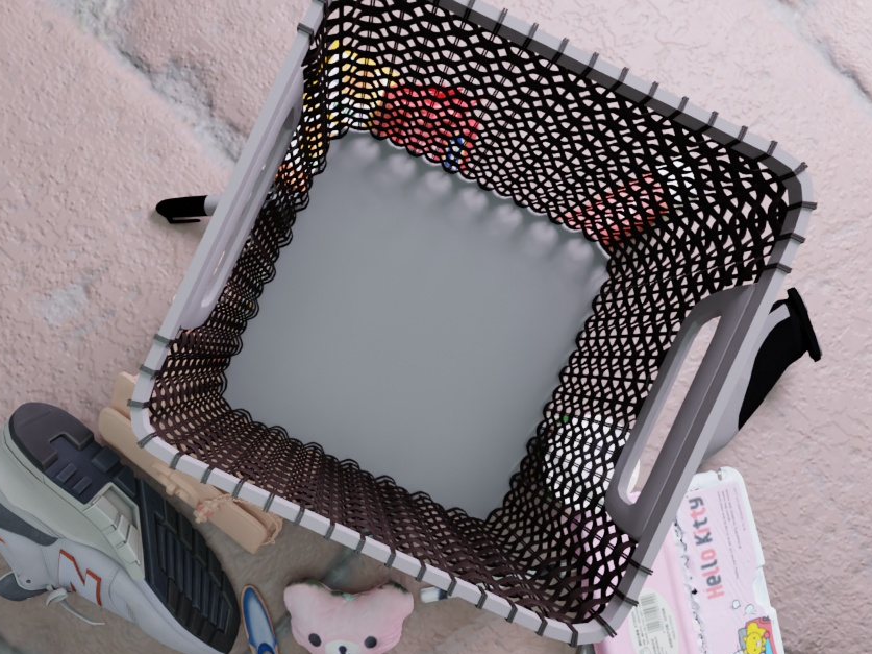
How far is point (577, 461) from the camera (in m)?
0.675
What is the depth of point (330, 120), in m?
0.730
